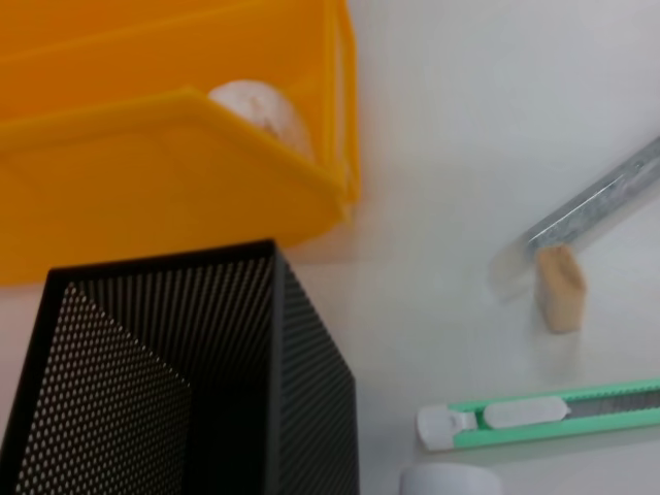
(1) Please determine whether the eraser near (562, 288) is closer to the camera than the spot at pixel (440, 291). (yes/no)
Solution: yes
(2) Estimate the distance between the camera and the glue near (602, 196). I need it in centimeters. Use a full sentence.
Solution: The distance between the camera and the glue near (602, 196) comes out to 26.6cm.
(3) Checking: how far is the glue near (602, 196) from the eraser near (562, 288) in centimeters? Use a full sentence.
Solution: In the real scene, the glue near (602, 196) and the eraser near (562, 288) are separated by 6.0cm, point to point.
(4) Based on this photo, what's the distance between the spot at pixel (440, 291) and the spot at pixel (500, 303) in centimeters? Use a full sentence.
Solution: The vector from the spot at pixel (440, 291) to the spot at pixel (500, 303) has a length of 2.6cm.
